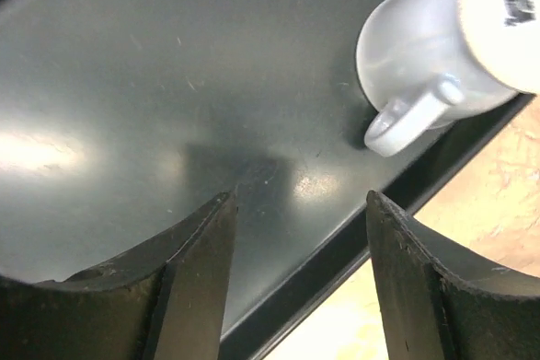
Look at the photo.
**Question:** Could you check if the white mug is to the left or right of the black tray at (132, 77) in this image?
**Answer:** Right

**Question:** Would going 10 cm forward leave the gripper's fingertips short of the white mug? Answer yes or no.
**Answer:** No

